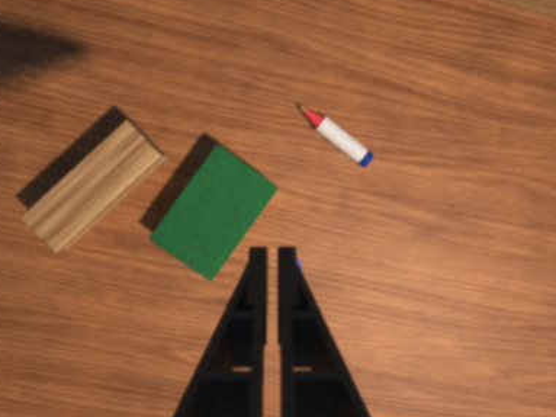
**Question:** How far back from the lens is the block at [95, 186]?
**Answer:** 36.3cm or so.

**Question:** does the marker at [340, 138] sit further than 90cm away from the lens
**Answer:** No.

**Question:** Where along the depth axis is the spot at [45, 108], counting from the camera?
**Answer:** The depth is 39.4cm.

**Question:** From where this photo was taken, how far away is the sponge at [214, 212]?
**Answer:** About 38.2cm.

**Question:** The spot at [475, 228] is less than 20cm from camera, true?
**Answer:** No.

